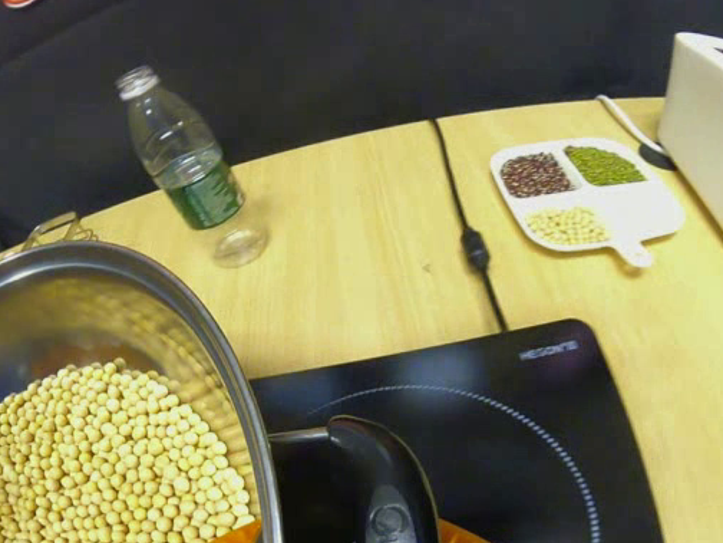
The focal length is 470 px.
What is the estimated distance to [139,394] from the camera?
20.0 cm

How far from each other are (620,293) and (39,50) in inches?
26.02

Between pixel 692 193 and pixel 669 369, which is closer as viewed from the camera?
pixel 669 369

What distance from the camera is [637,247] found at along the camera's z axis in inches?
12.84

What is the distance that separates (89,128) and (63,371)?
437 mm

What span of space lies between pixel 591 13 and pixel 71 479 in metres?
0.683

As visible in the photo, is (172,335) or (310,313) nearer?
(172,335)

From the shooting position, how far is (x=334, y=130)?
573 millimetres

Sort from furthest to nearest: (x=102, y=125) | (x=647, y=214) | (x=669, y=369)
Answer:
(x=102, y=125) → (x=647, y=214) → (x=669, y=369)

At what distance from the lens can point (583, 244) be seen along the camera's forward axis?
33.9 cm

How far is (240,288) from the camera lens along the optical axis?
43.0 cm

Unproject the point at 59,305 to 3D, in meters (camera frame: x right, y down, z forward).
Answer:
(-0.149, 0.015, 0.193)

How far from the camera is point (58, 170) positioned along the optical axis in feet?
1.767

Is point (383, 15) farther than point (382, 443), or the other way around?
point (383, 15)

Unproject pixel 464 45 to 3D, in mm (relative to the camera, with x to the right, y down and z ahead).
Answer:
(121, -300, 466)

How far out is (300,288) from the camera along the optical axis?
41.4cm

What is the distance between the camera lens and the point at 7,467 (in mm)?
171

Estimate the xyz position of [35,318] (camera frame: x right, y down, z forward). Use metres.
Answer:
(-0.170, 0.023, 0.195)

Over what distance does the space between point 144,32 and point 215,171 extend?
256mm

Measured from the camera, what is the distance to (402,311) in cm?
37.0

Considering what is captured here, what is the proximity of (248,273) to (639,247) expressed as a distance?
1.166 feet

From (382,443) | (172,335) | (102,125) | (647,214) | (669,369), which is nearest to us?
(382,443)

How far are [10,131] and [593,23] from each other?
2.479 ft
